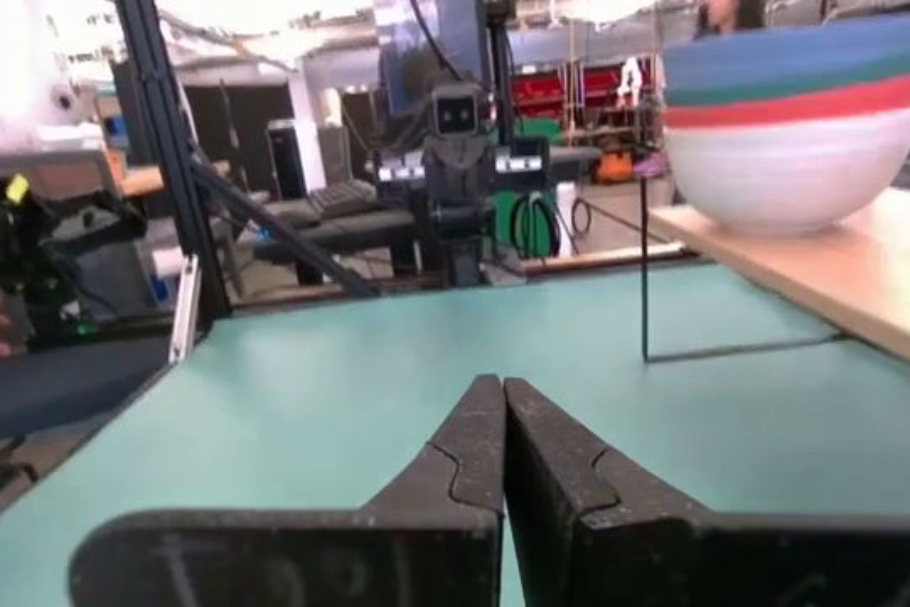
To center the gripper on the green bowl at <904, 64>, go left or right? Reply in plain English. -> Right.
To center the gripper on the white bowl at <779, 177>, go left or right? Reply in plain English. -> Right.
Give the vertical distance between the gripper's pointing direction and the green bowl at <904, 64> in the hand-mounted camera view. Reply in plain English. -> That's 3.0in up, gripper frame.
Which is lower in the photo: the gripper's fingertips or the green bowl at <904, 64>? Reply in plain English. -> In the photo, the gripper's fingertips appear lower than the green bowl at <904, 64>.
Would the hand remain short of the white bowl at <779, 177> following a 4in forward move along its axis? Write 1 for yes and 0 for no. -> 1
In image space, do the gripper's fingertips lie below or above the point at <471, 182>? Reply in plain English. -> The gripper's fingertips appear below the point at <471, 182> in the image.
